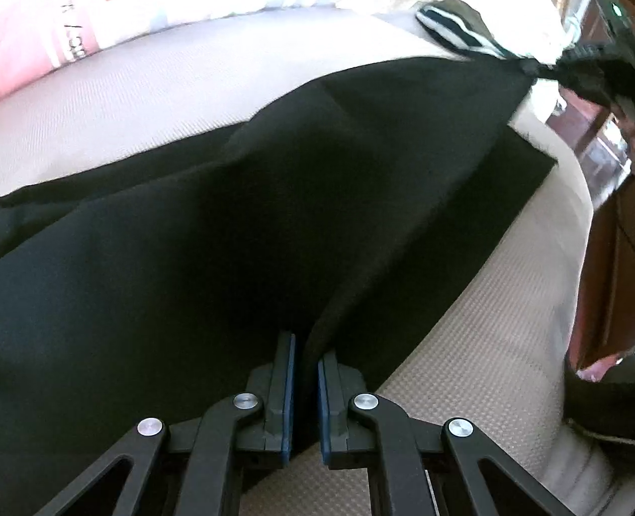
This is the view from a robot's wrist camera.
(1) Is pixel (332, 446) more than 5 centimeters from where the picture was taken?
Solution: yes
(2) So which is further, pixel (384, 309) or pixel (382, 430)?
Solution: pixel (384, 309)
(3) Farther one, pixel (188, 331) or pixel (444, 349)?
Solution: pixel (444, 349)
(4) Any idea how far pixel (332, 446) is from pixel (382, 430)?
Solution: 1.3 centimeters
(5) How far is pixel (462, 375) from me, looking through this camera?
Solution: 15.4 centimeters
